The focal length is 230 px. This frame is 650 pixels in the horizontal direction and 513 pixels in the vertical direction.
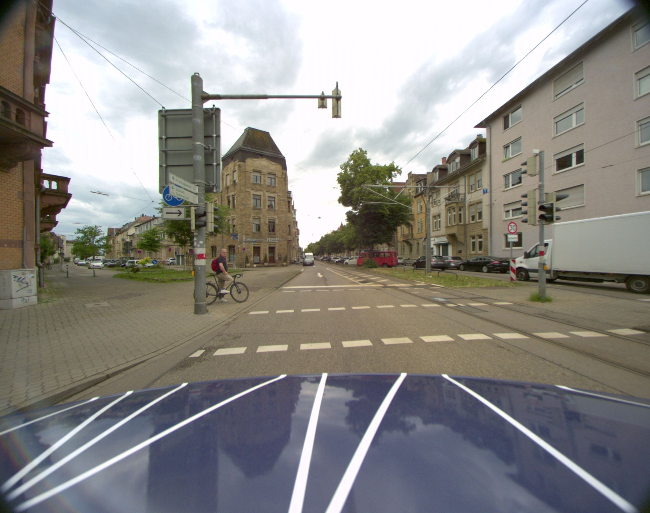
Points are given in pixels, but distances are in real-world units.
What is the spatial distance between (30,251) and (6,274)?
2.95 ft

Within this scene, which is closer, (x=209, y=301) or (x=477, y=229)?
(x=209, y=301)

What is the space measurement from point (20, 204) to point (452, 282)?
17348mm

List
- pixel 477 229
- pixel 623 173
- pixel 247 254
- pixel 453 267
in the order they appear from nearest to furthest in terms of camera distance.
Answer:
pixel 623 173 < pixel 453 267 < pixel 477 229 < pixel 247 254

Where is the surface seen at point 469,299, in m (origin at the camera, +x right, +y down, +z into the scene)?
(5.38, 1.58, 8.71)

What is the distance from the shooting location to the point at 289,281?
563 inches

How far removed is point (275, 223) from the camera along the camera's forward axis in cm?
3560

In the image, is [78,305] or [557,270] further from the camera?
[557,270]

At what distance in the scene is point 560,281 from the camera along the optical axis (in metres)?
11.0

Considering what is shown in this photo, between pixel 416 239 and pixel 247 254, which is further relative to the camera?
pixel 416 239

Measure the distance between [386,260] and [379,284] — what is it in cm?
1251

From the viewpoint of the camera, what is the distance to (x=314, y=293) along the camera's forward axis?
400 inches

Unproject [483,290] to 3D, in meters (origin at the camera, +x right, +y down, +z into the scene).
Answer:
(7.04, 1.51, 10.39)

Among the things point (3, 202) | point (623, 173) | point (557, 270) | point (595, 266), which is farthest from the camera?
point (623, 173)

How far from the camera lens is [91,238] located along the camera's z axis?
181ft

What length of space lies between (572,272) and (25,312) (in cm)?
1978

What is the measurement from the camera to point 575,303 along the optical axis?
737 centimetres

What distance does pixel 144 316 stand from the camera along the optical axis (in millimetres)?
6454

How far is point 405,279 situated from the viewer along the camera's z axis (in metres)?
15.2

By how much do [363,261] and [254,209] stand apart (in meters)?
17.6

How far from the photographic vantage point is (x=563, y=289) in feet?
35.6

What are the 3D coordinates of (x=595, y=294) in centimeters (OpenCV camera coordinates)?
(1109, 153, 955)

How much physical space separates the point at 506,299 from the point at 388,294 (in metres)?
4.15
